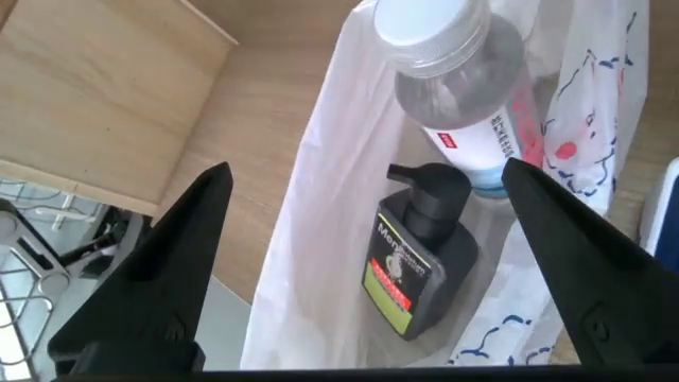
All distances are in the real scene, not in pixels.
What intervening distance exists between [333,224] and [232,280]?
0.209m

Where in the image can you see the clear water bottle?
(460, 90)

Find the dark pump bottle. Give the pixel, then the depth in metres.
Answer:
(412, 270), 0.214 metres

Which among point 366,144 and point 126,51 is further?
point 126,51

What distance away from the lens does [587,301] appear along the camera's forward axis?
0.261 ft

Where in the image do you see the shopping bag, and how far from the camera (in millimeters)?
[317, 212], 244 millimeters

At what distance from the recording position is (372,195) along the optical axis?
0.282 metres

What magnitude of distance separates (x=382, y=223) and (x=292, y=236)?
0.060 metres

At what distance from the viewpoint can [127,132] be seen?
19.85 inches

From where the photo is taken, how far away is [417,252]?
0.677 ft

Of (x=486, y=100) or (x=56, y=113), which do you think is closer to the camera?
(x=486, y=100)

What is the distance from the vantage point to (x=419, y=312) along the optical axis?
22.4 centimetres

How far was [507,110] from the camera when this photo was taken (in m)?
0.152

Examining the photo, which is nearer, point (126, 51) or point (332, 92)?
point (332, 92)

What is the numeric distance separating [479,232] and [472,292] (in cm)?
4.4

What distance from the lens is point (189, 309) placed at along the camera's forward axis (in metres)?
0.085

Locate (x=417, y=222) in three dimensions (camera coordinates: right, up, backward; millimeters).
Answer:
(45, -20, -202)

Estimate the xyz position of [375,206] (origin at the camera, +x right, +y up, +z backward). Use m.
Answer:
(0.029, -0.015, -0.286)

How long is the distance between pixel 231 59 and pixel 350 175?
42.6cm

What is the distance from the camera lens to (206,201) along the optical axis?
0.100 metres
